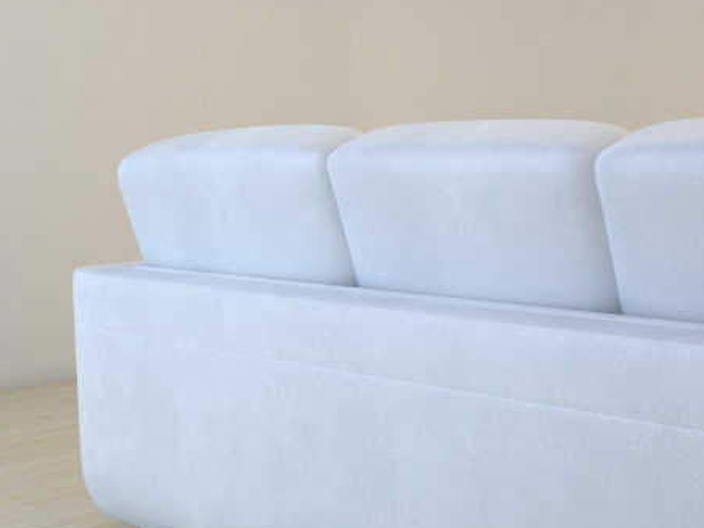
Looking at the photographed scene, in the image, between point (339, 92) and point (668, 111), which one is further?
point (668, 111)

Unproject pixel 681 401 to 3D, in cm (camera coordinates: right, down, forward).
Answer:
(43, 18, 179)

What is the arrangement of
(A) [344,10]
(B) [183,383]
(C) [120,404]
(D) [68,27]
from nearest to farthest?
(B) [183,383] → (C) [120,404] → (D) [68,27] → (A) [344,10]

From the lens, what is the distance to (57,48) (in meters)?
4.84

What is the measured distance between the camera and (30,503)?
3.26m

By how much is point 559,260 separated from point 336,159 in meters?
0.48

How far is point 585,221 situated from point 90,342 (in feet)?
4.02

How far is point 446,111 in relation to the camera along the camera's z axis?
6114 millimetres

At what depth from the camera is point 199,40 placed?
5227 millimetres

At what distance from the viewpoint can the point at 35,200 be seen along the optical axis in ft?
15.8

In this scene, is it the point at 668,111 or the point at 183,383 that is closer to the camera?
the point at 183,383

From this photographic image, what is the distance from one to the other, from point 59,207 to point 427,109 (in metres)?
1.83

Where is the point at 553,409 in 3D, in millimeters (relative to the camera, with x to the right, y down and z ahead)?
(284, 204, 1948)

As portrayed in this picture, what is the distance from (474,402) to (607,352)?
0.87ft

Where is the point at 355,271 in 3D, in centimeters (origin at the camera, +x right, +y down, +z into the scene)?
(1, 1, 247)

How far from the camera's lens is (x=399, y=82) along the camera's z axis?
592 cm

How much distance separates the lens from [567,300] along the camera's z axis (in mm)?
2089

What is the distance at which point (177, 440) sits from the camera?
8.69ft

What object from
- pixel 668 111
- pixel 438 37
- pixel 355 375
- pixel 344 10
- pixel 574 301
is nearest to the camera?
pixel 574 301

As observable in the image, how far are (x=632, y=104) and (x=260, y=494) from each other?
4.94m

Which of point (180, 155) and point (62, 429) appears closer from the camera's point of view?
point (180, 155)

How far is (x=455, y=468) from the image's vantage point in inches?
82.7

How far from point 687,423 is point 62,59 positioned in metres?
3.50
